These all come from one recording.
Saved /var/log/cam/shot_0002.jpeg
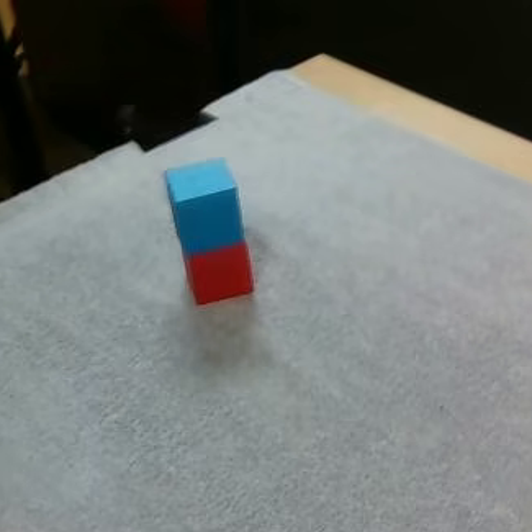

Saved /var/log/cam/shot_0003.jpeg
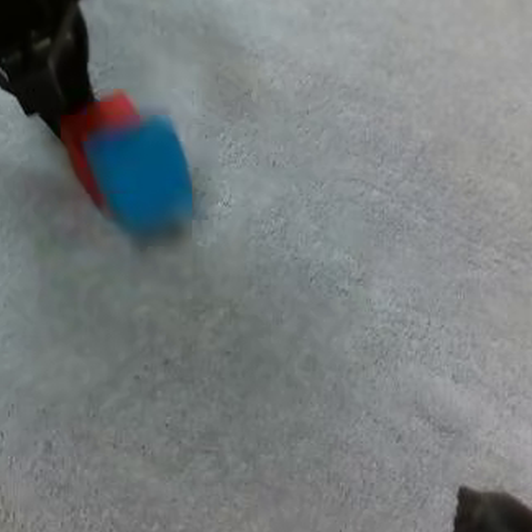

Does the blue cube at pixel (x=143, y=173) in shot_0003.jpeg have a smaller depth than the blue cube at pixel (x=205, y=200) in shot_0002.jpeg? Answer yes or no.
yes
